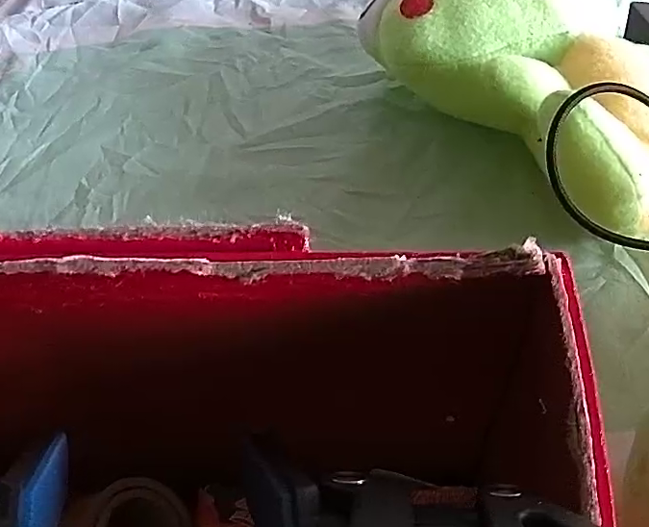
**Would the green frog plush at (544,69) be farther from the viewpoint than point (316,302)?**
yes

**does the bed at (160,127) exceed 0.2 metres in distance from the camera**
yes

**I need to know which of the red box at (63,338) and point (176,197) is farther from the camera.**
point (176,197)

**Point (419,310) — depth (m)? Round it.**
around 0.15 metres

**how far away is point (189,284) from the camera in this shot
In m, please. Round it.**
around 0.14 metres

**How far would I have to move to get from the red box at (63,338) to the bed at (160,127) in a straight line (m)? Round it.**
around 0.24 metres

